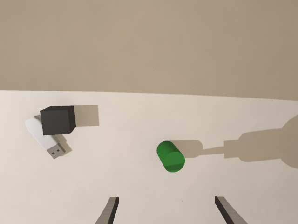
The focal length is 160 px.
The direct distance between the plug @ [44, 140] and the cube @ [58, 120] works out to 3.3 centimeters.
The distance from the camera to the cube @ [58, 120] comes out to 14.3 centimeters.
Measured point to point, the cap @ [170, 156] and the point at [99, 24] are 14.4 centimeters apart.
